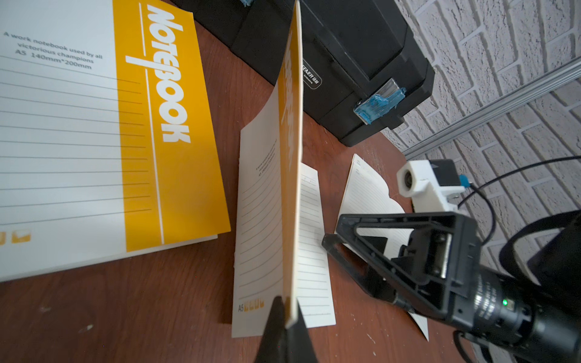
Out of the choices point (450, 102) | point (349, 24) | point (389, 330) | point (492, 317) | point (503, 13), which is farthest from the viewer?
point (450, 102)

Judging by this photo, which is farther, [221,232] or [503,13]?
[503,13]

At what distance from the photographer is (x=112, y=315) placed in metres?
0.124

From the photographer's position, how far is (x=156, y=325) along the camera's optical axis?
13.6 centimetres

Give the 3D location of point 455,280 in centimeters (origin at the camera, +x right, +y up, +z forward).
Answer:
(11.5, -5.9, 13.8)

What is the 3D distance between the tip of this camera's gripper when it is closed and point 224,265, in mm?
100

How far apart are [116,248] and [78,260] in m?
0.017

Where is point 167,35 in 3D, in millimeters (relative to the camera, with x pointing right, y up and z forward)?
(-120, 144, 206)

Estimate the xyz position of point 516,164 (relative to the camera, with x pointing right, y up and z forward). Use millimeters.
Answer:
(660, 63, 583)

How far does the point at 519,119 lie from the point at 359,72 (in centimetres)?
67.1

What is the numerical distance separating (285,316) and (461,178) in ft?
0.823

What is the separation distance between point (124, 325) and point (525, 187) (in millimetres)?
869

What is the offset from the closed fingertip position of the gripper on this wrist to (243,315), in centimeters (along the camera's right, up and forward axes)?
(-3.2, -3.9, 5.7)

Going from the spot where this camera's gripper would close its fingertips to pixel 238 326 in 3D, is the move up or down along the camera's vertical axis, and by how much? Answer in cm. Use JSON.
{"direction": "down", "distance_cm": 4.8}

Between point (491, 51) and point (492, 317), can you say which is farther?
point (491, 51)

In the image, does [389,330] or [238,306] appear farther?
[389,330]

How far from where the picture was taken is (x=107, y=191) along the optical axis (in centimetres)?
13.2

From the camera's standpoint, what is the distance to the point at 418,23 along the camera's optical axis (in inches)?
18.78

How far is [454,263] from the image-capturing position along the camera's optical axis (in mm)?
141

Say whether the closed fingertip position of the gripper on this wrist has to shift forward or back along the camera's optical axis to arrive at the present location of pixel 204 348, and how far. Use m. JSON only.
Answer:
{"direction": "forward", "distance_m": 0.052}

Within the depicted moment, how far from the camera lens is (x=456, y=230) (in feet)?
0.475

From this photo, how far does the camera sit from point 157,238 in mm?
136

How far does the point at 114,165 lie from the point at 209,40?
8.81 inches

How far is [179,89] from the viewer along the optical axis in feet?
0.637

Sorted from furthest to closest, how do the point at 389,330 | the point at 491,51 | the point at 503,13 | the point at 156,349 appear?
the point at 491,51
the point at 503,13
the point at 389,330
the point at 156,349

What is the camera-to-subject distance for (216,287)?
6.60 inches

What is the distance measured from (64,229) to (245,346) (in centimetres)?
14.4
